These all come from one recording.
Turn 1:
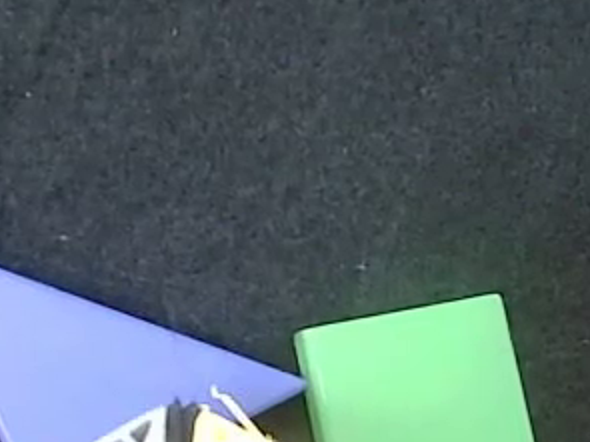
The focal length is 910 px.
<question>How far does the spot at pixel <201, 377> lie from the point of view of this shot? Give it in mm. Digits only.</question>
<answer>141</answer>
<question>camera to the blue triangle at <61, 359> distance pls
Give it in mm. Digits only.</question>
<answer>137</answer>
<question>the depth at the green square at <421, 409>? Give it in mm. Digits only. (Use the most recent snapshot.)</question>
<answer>147</answer>
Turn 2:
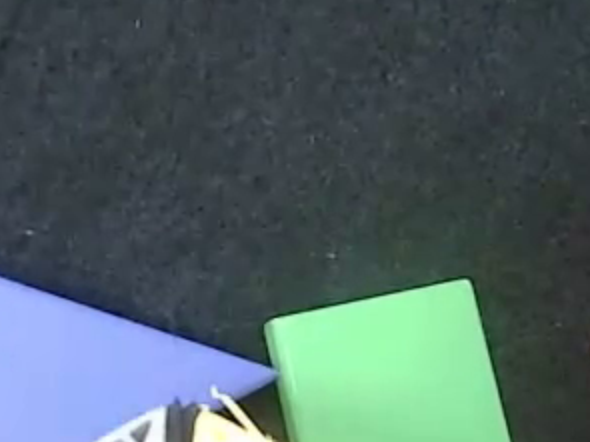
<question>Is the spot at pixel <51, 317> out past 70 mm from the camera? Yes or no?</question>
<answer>Yes</answer>
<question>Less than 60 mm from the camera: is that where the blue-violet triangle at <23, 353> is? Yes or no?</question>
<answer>No</answer>
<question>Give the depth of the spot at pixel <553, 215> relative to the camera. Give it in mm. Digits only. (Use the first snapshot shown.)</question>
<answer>170</answer>
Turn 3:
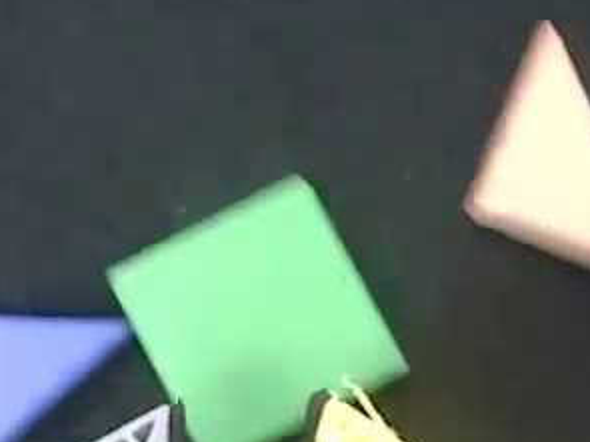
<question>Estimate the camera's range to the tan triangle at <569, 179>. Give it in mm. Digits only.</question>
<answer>155</answer>
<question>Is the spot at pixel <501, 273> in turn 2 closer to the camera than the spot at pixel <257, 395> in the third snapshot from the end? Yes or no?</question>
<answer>No</answer>
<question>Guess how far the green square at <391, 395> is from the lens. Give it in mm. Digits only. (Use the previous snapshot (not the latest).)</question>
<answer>146</answer>
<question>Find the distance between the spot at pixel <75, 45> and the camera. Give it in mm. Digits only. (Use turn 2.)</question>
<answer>155</answer>
